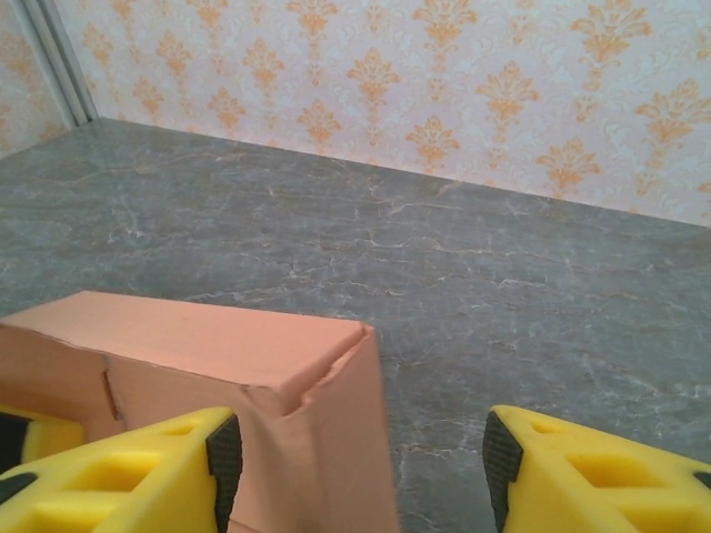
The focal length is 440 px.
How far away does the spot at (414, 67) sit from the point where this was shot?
0.444 meters.
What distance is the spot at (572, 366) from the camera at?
0.286 meters.
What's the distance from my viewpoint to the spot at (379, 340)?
0.307 meters.
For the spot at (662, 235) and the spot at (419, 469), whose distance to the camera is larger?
The spot at (662, 235).
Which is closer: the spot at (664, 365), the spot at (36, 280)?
The spot at (664, 365).
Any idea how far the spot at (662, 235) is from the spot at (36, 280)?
0.556 meters.
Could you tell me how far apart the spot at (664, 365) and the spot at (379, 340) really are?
0.190 meters.
